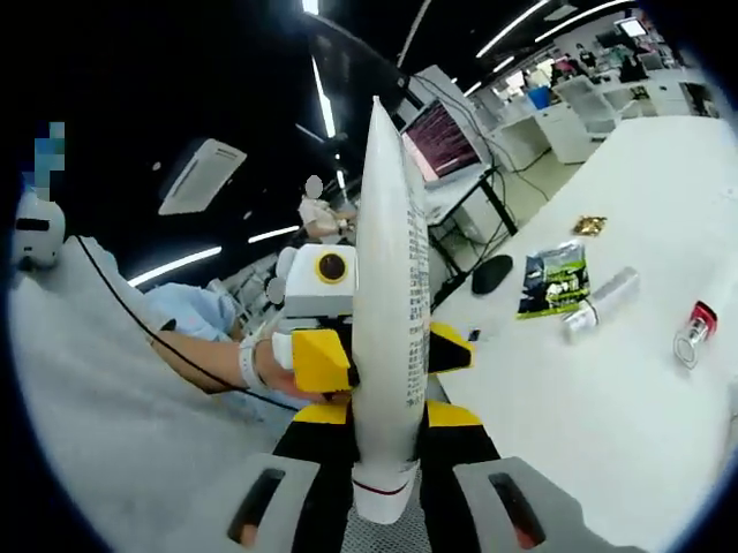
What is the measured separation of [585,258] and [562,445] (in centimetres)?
26.9

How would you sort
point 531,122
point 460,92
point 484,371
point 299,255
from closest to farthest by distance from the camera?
point 299,255 → point 484,371 → point 531,122 → point 460,92

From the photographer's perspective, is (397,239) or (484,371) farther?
(484,371)

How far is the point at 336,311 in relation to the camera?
0.19 meters

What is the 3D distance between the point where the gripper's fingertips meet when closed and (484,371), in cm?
21.1

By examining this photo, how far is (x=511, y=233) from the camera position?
31.56 inches

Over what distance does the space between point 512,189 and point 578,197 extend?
2.75 metres

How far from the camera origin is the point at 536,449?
6.35 inches

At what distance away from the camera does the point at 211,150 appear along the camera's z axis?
153.8 cm

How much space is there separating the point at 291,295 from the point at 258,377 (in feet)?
0.37

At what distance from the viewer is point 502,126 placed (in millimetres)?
2467

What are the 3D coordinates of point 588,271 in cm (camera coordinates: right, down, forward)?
(29.5, -2.6, 26.0)

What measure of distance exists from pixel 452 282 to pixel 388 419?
67.88 inches

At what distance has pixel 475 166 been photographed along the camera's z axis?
575 millimetres

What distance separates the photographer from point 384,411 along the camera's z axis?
8.0 cm

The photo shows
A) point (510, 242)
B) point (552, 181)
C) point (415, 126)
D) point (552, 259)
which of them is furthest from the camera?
point (552, 181)

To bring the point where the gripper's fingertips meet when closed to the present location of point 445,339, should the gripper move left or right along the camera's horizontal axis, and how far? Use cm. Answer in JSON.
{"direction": "right", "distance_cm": 2.0}

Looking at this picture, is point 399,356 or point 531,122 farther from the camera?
point 531,122

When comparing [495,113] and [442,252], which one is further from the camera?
[495,113]

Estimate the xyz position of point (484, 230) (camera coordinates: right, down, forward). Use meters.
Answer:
(0.838, -0.484, 1.874)

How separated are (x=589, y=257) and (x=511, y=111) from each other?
313.0cm

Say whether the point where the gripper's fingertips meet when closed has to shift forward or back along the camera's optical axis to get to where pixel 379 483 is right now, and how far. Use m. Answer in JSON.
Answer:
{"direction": "back", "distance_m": 0.044}

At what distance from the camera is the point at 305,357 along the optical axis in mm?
90

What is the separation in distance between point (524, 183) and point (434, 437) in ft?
10.61

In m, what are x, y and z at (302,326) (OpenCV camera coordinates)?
(-0.060, 0.028, 0.172)

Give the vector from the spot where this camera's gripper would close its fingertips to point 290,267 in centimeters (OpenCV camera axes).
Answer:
(-9.3, -7.4, 7.4)

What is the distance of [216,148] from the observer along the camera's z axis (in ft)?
5.12
